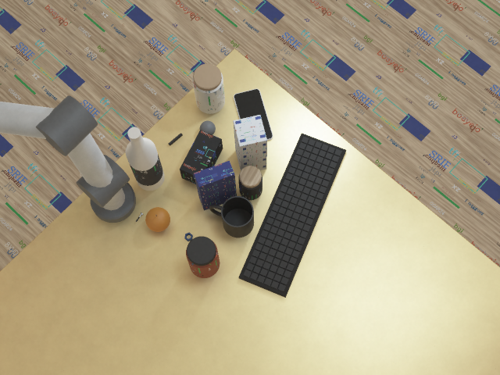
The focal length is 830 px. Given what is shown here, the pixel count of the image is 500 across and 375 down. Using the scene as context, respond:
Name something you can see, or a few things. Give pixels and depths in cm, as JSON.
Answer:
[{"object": "jar", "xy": [250, 183], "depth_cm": 208.6}]

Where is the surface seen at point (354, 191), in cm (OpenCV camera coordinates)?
(27.7, 0.9, 219.1)

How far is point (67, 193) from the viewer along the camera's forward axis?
2.96m

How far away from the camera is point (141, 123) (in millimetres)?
3046

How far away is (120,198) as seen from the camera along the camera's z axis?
211.4 cm

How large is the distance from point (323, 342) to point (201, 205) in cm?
47.7

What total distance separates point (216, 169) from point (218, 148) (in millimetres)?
173

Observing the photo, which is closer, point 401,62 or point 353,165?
point 353,165

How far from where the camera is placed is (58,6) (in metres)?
3.22

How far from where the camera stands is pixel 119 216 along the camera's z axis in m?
2.14

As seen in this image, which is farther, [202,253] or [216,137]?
[216,137]

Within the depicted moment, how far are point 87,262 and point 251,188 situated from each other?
1.533 ft

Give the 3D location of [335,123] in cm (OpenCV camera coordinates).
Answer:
(31.5, -23.4, 303.5)

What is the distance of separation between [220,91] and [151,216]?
1.229 ft

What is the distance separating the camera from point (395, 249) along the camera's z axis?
2136 millimetres

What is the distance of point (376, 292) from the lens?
209.9 cm

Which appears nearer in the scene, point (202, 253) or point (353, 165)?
point (202, 253)

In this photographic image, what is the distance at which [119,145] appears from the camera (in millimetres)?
3018
